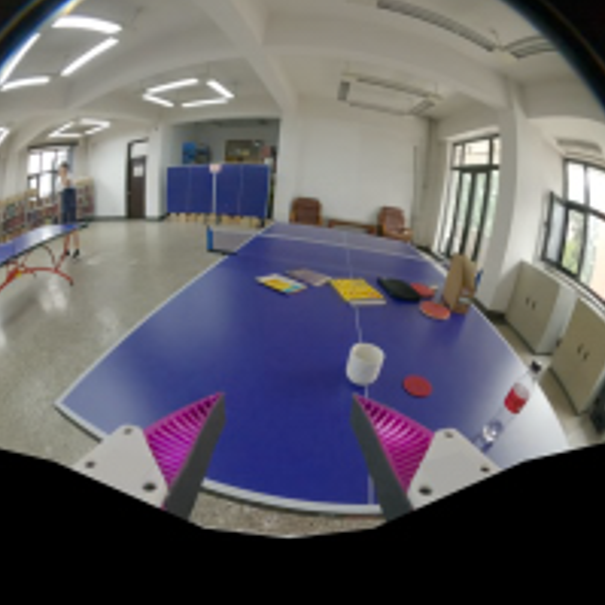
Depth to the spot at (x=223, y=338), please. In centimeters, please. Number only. 81.1
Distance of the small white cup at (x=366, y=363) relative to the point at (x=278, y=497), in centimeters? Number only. 38.2
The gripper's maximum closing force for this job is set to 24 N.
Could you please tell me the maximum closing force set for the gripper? 24 N
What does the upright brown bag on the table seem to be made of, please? It seems to be made of paper.
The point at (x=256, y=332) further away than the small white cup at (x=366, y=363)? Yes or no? Yes.
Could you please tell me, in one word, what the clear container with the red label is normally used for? Drinking
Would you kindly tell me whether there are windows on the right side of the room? Yes, there are.
